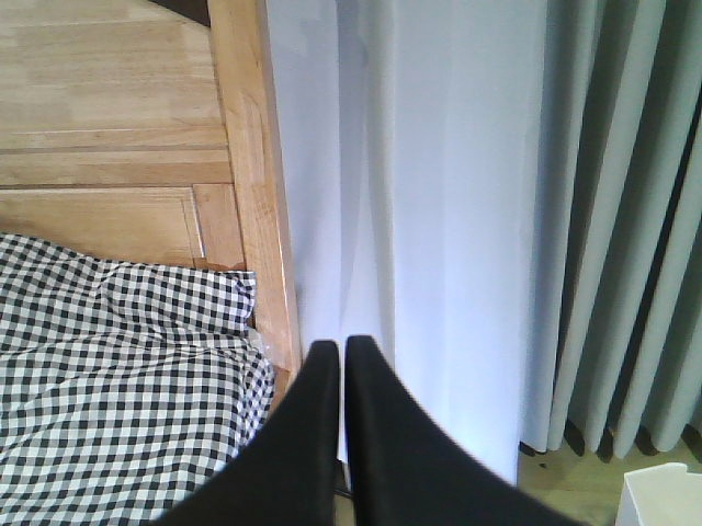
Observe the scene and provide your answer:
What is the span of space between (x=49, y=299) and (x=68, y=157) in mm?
211

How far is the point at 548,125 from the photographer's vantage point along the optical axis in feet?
2.991

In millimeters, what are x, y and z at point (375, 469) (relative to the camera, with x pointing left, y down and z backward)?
(-5, 30, -71)

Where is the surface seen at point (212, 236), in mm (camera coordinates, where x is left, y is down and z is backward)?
(199, -6, -852)

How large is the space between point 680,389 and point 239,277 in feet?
3.066

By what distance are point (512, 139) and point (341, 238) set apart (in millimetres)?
324

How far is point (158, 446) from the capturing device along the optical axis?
2.108ft

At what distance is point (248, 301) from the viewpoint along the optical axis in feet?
2.840

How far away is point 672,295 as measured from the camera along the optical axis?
101.8 cm

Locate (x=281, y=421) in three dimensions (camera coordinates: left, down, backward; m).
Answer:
(0.009, 0.028, -0.084)

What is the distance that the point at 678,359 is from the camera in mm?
1114

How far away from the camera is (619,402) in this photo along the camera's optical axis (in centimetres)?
117.6

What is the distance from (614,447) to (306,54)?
41.21 inches

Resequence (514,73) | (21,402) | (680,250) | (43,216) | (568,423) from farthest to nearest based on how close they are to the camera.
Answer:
(568,423) → (680,250) → (43,216) → (514,73) → (21,402)

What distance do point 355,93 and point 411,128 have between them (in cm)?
11.3

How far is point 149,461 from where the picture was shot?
628 millimetres

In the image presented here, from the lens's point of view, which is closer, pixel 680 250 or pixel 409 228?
pixel 409 228

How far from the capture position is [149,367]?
0.722 meters

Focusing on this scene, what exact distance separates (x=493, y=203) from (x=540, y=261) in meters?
0.215

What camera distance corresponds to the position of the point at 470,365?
981 mm

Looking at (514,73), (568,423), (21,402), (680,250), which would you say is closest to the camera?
(21,402)
